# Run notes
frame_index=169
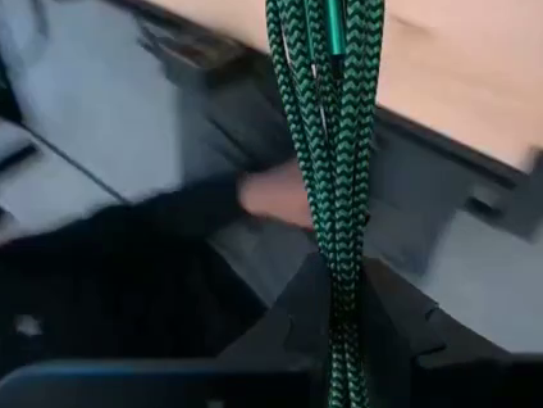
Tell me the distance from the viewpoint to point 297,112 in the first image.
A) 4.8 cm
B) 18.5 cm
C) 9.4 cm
C)
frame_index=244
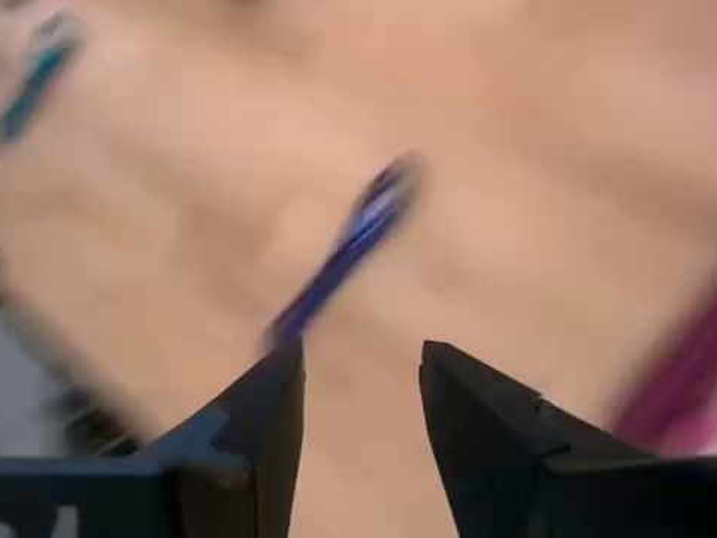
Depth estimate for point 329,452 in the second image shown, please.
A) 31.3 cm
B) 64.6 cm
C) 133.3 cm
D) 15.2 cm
A)
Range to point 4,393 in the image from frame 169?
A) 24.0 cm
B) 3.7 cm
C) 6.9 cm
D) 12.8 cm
B)
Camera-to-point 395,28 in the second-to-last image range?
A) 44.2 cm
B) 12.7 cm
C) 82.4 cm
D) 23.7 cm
D)
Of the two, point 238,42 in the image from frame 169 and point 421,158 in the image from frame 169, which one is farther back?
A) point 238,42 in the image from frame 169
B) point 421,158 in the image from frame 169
A)
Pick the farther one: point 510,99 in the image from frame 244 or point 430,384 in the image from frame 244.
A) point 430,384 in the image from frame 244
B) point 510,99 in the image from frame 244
B)
